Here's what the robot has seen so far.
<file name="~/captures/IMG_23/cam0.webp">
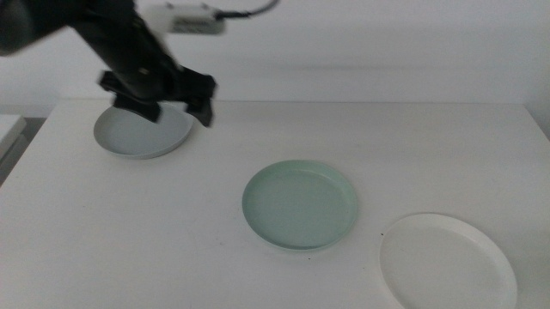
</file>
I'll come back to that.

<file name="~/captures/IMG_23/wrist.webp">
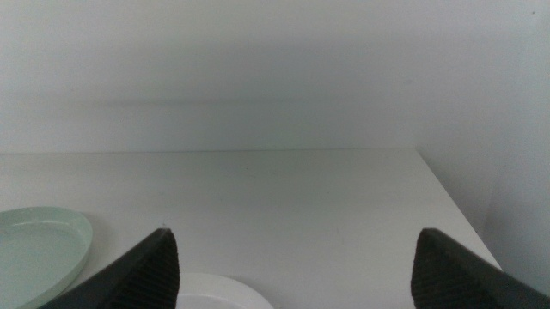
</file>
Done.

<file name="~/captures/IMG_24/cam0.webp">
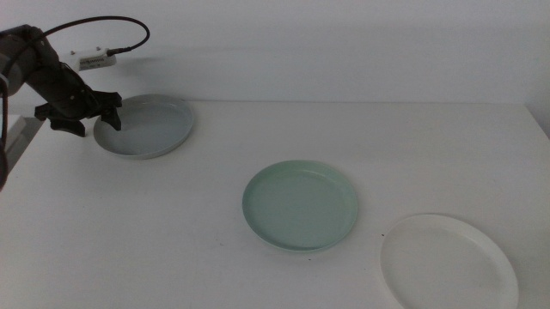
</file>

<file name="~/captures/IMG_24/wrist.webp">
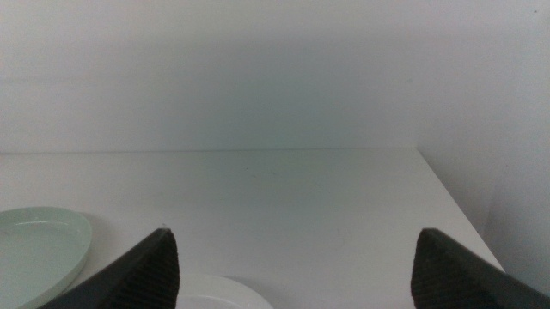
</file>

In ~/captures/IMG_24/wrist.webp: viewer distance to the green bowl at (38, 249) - 17 inches.
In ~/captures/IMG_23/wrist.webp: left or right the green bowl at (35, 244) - Left.
